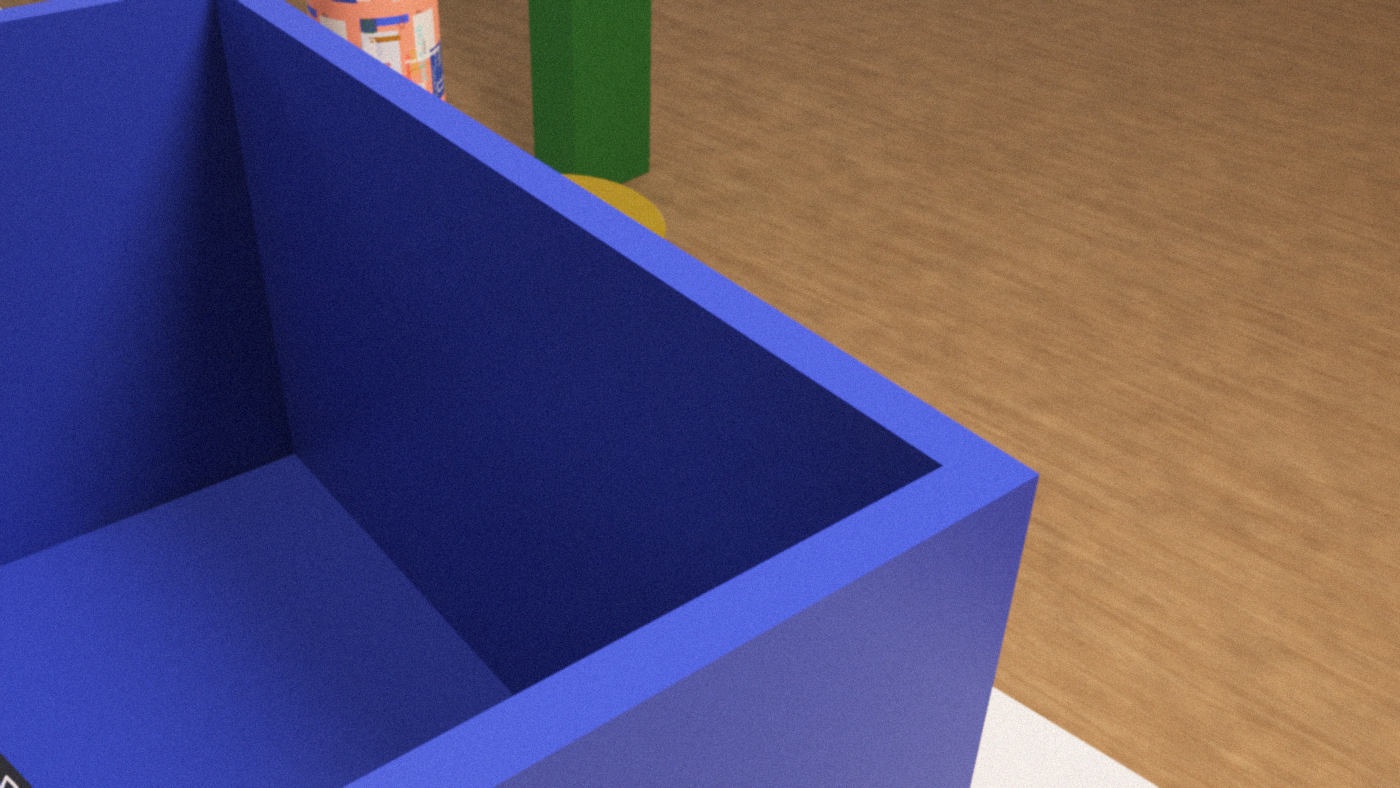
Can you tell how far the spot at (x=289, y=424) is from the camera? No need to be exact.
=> 47 cm
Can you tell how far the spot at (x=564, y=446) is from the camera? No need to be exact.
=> 31 cm
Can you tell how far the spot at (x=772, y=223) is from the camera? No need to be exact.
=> 258 cm
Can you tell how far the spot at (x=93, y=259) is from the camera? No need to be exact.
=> 40 cm
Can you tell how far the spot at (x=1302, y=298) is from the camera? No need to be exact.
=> 241 cm
